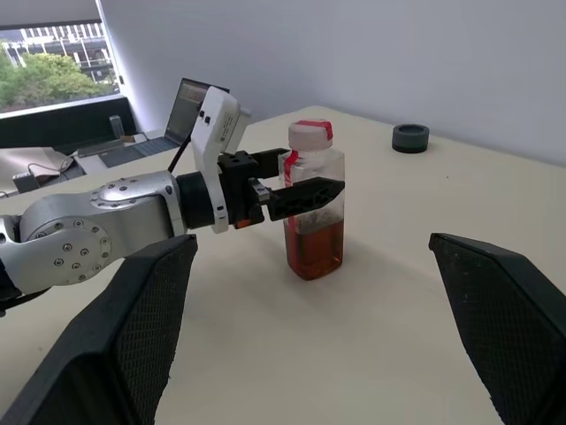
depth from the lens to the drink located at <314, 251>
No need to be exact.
About 35 centimetres
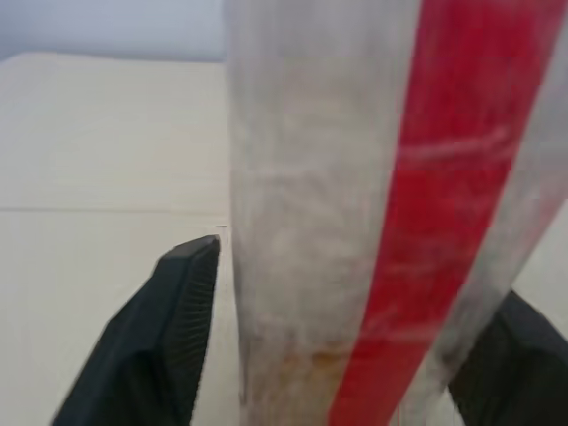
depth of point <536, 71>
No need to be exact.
About 7 centimetres
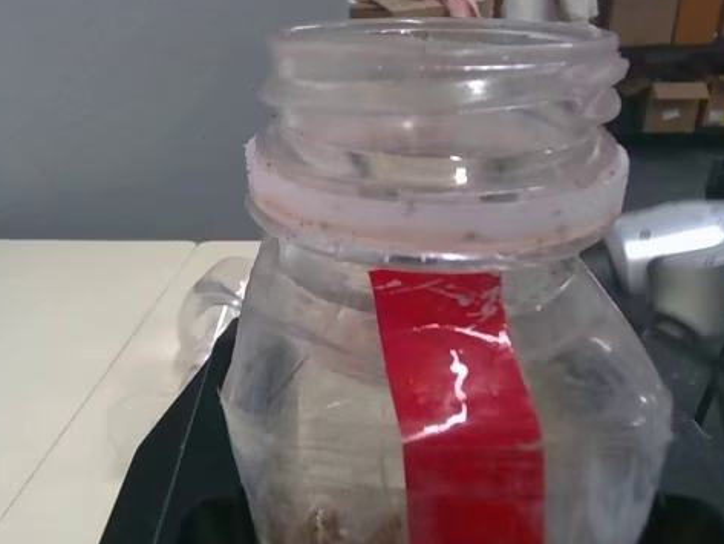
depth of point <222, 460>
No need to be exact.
About 6 centimetres
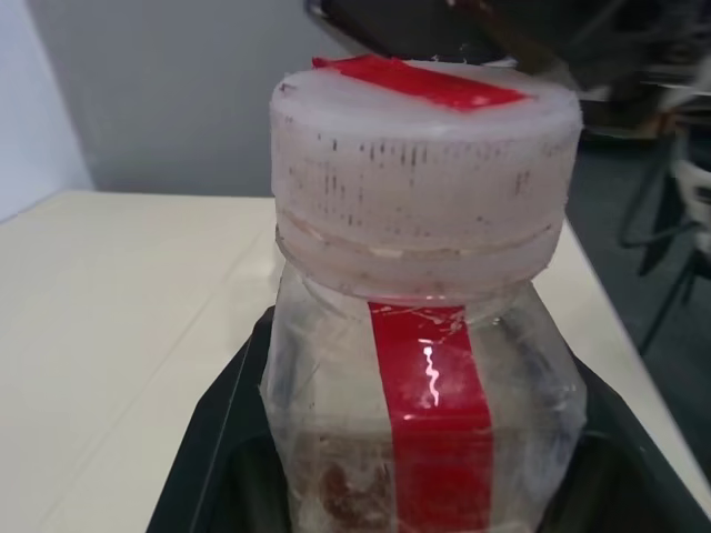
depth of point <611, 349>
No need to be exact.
About 37 centimetres
